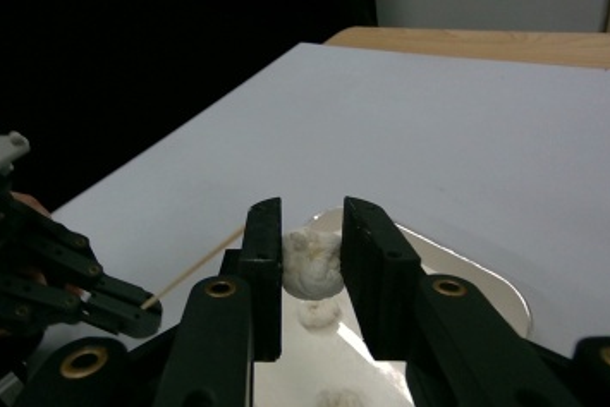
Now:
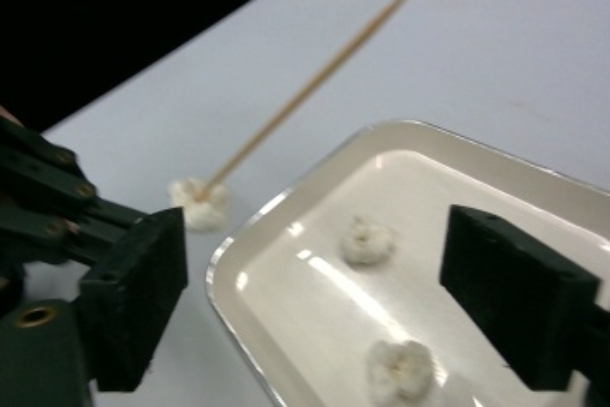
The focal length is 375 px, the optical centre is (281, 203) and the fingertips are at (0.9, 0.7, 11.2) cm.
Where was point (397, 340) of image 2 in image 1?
[336, 388]
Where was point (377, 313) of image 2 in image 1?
[323, 366]
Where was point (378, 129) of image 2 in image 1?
[323, 216]
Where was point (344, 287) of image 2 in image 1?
[301, 347]
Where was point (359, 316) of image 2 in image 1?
[311, 370]
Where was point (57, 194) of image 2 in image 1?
[74, 272]
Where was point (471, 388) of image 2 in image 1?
out of view
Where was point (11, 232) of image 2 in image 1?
[41, 303]
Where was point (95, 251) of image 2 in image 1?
[99, 316]
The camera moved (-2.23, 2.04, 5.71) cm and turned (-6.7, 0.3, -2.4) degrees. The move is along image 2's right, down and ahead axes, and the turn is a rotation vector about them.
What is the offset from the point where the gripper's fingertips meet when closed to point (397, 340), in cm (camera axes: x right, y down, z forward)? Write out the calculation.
In image 1: (336, 388)
Lens distortion: small
With the camera's turn undone = (336, 388) rotated by (6.7, -0.3, 2.4) degrees = (325, 338)
Disparity in x = 325 − 397 = -72 px
Pixels from centre = 325 − 281 = 44 px
Depth = (focal length × move right − pixels from centre × move ahead) / disparity = (375 × (-2.23) − 44 × 5.71) / (-72) = (-836.25 − 251.24) / (-72) = -1087.49 / (-72) = 15.1 cm
Right of the camera = (x − centre x) × depth / focal length = (397 − 281) × 15.1 / 375 = 4.7 cm
Down from the camera = (y − centre y) × depth / focal length = (340 − 203) × 15.1 / 375 = 5.5 cm
Offset = (right, down, depth) − fingertips = (4.7, 5.5, 15.1) − (0.9, 0.7, 11.2) = (3.8, 4.8, 3.9) cm
Would the fingertips close on that exact spot? no
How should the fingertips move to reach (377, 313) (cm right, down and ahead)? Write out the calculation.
In image 1: (323, 366)
Lens distortion: small
With the camera's turn undone = (323, 366) rotated by (6.7, -0.3, 2.4) degrees = (314, 318)
Disparity in x = 314 − 377 = -63 px
Pixels from centre = 314 − 281 = 33 px
Depth = (focal length × move right − pixels from centre × move ahead) / disparity = (375 × (-2.23) − 33 × 5.71) / (-63) = (-836.25 − 188.43) / (-63) = -1024.68 / (-63) = 16.3 cm
Right of the camera = (x − centre x) × depth / focal length = (377 − 281) × 16.3 / 375 = 4.2 cm
Down from the camera = (y − centre y) × depth / focal length = (313 − 203) × 16.3 / 375 = 4.8 cm
Offset = (right, down, depth) − fingertips = (4.2, 4.8, 16.3) − (0.9, 0.7, 11.2) = (3.3, 4.1, 5.1) cm
Would the fingertips close on that exact spot? no
